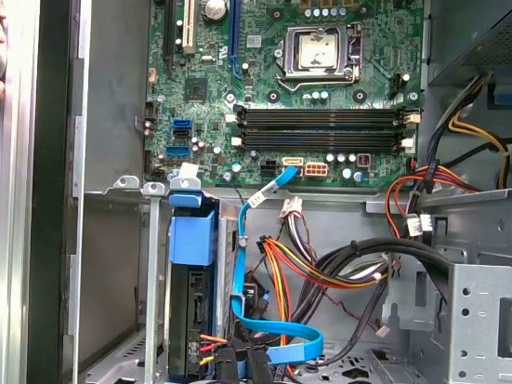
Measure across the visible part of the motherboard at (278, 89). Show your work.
Physical span ≈ 24.8 cm
Edges: (147, 88), (419, 92)
Span in the image = sqrt((419 - 147)^2 + (92 - 88)^2) = 272 px
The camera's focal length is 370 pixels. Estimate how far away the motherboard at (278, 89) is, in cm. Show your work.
Distance from the camera = focal length * physical span / span in the image = 370 * 24.8 / 272 = 33.7 cm
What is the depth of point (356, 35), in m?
0.33
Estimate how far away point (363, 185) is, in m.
0.33
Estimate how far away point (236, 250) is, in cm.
28.7
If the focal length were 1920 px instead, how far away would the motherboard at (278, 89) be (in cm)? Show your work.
Distance from the camera = focal length * physical span / span in the image = 1920 * 24.8 / 272 = 175.1 cm
